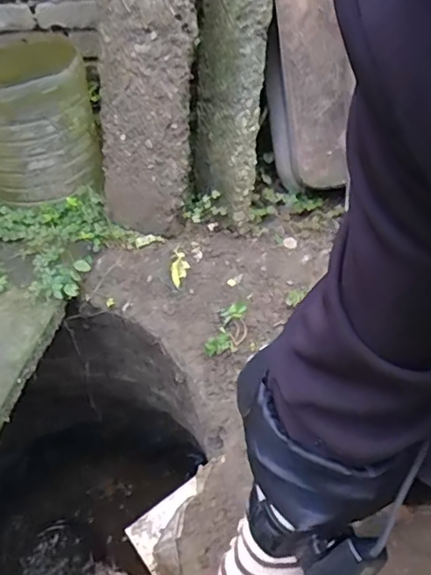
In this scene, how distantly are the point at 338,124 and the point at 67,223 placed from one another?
540 millimetres

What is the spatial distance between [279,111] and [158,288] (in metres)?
0.41

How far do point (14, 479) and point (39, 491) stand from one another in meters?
0.08

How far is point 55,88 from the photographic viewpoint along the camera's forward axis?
0.96m

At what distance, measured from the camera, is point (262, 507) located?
39.3 cm

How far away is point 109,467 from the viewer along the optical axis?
1.62m

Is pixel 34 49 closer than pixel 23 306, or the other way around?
pixel 23 306

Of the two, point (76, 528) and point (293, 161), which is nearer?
point (293, 161)

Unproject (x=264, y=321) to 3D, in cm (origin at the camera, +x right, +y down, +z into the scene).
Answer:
(8.4, 5.7, 94.4)

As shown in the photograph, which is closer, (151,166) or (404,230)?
(404,230)

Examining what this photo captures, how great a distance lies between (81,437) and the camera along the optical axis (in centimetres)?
159.8

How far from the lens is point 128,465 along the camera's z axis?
1.64 meters

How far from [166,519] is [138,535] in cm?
4.2

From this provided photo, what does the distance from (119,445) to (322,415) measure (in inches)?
54.71

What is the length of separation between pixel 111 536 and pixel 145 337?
78.4 centimetres

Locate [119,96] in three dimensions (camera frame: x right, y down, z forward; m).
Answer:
(-0.172, -0.343, 1.018)

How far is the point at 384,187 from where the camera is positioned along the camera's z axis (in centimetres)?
22.5

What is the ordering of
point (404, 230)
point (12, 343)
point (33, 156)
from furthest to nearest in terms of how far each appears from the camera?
point (33, 156), point (12, 343), point (404, 230)

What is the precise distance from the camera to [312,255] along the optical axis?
1.04 metres

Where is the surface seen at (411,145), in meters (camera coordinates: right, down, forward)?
(0.063, -0.046, 0.180)

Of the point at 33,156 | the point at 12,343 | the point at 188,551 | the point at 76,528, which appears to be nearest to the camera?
the point at 188,551

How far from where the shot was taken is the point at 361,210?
250mm

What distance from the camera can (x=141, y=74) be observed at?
98.9cm
